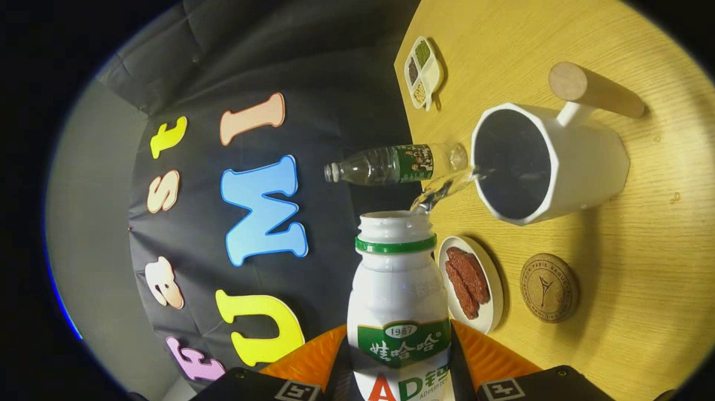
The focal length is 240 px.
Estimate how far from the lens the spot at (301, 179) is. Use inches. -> Around 28.5 in.
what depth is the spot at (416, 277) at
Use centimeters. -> 9.9 cm or so.
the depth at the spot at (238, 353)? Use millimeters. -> Roughly 623 mm from the viewpoint.
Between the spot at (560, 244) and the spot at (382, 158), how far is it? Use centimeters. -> Somewhere around 23.7 cm.
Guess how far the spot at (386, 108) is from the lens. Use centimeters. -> That's 75.0 cm.
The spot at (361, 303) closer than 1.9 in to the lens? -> no
